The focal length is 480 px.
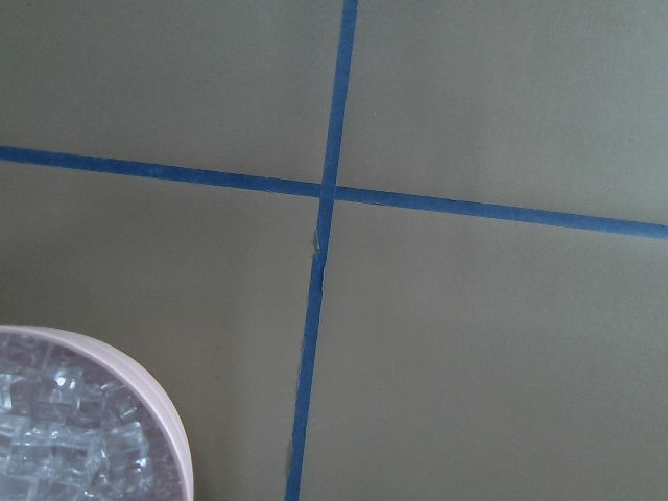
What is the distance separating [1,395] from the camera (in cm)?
26.8

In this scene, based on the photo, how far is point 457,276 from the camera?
1.147ft

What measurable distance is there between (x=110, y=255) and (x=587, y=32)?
0.377 m

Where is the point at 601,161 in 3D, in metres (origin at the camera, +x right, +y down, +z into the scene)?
(0.196, -0.064, 0.352)

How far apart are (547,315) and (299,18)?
279 mm

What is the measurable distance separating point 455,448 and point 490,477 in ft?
0.113

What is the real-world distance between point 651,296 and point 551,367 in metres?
0.092

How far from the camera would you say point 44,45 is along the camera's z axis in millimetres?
332

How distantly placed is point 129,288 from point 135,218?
49 mm

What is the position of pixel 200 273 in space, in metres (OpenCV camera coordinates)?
(-0.094, 0.018, 0.341)

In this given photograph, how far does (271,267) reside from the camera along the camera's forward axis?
343mm

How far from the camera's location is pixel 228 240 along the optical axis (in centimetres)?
34.1

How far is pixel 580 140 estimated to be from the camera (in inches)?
13.81

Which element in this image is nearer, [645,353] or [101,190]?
[101,190]

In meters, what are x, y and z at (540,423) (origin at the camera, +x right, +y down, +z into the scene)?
(0.152, 0.129, 0.355)

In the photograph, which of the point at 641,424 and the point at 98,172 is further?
the point at 641,424

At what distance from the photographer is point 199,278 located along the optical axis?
0.341 meters

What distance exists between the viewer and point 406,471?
13.85 inches

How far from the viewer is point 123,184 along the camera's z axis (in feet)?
1.105

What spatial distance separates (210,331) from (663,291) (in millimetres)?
334
